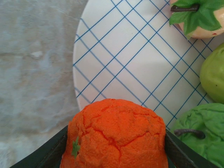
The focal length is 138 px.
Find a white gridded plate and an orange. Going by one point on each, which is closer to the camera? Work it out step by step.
White gridded plate: at (115, 52), depth ≈ 12.4 cm
Orange: at (117, 129), depth ≈ 7.1 cm
Compare the depths: 7.1 < 12.4
Closer: orange
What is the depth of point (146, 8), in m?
0.132
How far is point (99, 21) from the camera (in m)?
0.120
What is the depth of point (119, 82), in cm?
12.3
